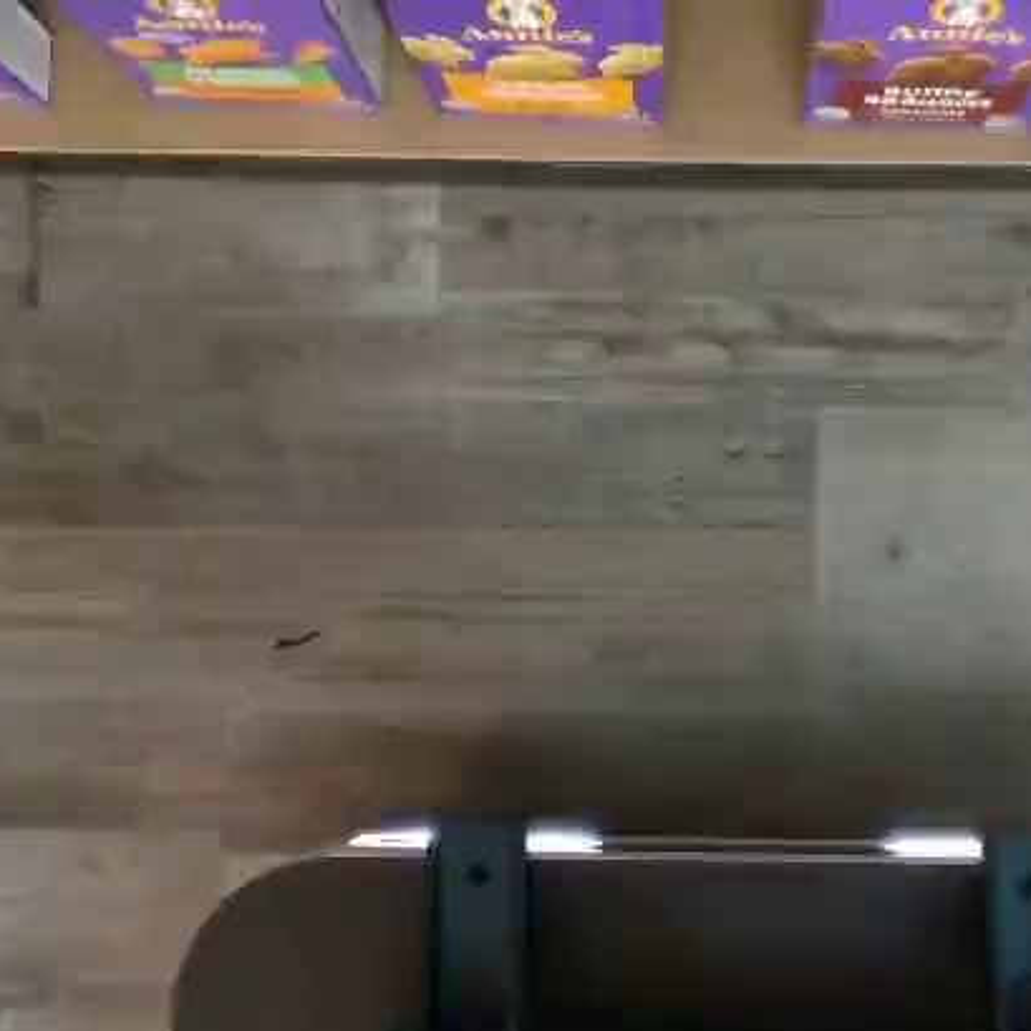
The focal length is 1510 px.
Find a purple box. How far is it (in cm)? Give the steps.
Position in the image: (490, 56)
Edges: (414, 61), (664, 61)
Size in the image = 664 − 414 = 250 px
Actual size ≈ 13.6 cm
Distance from the camera = focal length × actual size ÷ size in the image = 1510 × 13.6 ÷ 250 = 82.1 cm
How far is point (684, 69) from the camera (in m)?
0.92
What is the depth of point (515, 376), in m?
1.00
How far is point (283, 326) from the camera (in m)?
1.00
